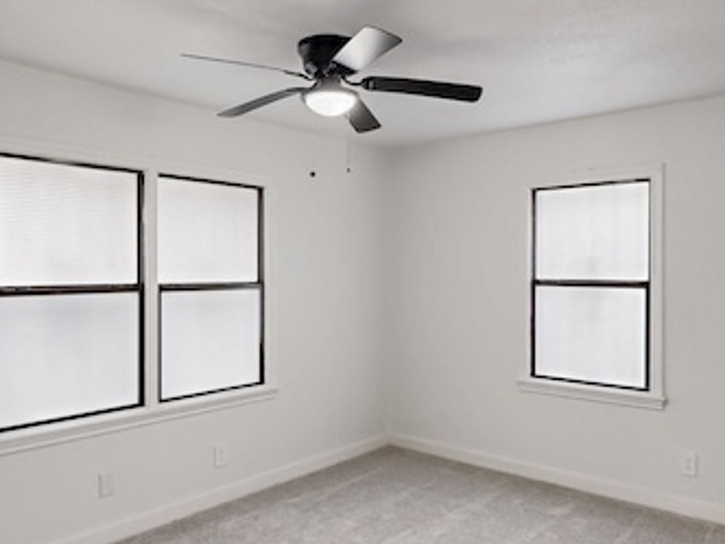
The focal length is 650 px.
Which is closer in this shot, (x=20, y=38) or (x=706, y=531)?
(x=20, y=38)

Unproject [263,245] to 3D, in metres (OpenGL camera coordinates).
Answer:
(-0.70, 0.19, -4.56)

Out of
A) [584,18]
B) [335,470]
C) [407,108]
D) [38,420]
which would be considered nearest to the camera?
[584,18]

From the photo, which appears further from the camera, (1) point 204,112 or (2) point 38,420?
(1) point 204,112

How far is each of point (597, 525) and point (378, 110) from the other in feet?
9.37

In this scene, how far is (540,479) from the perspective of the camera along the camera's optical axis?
182 inches

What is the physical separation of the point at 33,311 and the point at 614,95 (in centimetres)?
348

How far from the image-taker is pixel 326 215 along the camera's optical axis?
16.5 feet

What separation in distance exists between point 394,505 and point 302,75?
2743 millimetres

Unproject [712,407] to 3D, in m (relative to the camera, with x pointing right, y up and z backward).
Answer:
(2.10, -0.81, -3.87)

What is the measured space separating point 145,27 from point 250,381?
8.27ft

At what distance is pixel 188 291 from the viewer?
4.14 meters

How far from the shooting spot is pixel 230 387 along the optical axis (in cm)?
437

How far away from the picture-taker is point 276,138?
15.1 ft

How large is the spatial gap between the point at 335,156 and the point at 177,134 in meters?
1.42

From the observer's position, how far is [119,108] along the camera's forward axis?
369 cm

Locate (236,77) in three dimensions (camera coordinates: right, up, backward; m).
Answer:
(-0.67, 1.04, -3.45)

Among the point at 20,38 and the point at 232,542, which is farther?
the point at 232,542

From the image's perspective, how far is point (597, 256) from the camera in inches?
174

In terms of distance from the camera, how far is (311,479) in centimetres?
469

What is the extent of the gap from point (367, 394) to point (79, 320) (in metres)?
2.56

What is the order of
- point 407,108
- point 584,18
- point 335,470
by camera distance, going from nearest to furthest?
point 584,18, point 407,108, point 335,470

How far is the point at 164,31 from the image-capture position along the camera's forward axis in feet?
9.19
